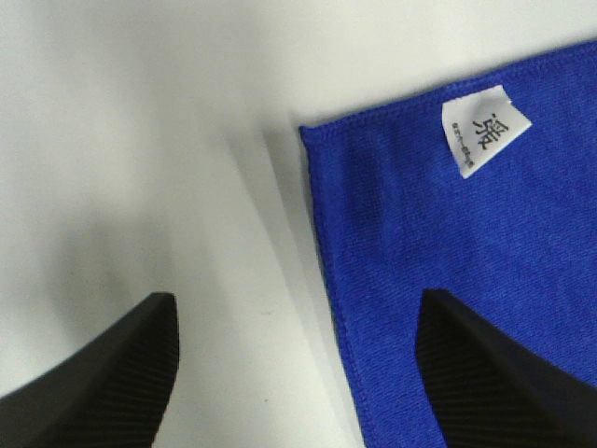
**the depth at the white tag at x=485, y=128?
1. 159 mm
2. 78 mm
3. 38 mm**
1.

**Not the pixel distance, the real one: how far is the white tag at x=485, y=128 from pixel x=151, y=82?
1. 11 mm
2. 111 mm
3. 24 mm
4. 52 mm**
2.

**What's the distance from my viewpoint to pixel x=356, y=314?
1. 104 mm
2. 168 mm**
2.

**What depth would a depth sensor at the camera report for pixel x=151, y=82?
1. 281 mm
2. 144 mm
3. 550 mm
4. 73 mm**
2.

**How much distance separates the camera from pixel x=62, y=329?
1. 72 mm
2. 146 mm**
2.

